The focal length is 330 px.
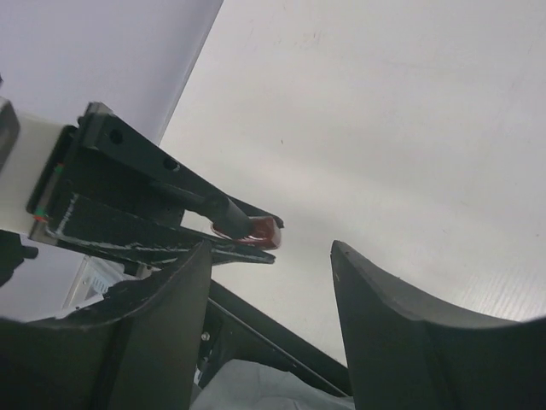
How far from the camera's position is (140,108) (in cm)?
75.8

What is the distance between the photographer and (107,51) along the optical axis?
658 millimetres

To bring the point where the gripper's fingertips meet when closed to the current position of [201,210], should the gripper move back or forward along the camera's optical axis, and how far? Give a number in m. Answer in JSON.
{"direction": "forward", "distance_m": 0.064}

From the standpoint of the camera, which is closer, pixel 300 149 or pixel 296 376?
pixel 296 376

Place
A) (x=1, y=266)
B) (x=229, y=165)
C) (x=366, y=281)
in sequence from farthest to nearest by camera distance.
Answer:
1. (x=229, y=165)
2. (x=1, y=266)
3. (x=366, y=281)

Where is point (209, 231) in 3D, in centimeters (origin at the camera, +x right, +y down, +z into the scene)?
(-11.7, 4.1, 60.4)

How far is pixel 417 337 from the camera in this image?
0.061 metres

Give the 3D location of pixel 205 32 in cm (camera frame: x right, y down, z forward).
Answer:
(-15.7, -40.5, 75.4)

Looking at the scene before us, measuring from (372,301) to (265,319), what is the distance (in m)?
0.469

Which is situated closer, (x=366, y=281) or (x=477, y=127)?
(x=366, y=281)

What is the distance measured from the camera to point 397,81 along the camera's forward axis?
1.659 ft

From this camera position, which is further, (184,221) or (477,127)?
(184,221)

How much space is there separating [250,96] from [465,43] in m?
0.360

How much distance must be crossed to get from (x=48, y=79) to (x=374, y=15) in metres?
0.582

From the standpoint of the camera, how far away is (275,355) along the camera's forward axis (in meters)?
0.503

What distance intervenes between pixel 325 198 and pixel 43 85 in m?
0.538

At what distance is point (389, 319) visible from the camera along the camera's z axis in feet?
0.247

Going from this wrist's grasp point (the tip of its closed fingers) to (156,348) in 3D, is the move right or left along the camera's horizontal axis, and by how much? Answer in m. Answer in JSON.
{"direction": "left", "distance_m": 0.027}

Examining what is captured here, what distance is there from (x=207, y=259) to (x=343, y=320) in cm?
5.9

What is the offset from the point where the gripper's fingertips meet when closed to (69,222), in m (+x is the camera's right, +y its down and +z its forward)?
(-0.094, -0.011, 0.005)

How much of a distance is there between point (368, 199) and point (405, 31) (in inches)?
10.77

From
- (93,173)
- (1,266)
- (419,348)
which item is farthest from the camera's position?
(1,266)

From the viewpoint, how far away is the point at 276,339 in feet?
1.690

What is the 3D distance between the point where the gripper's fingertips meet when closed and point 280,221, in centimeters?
6.9

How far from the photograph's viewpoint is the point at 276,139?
1.931ft

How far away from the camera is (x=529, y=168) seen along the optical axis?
40.6cm

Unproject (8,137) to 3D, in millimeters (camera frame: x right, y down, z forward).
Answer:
(-114, -31, 141)
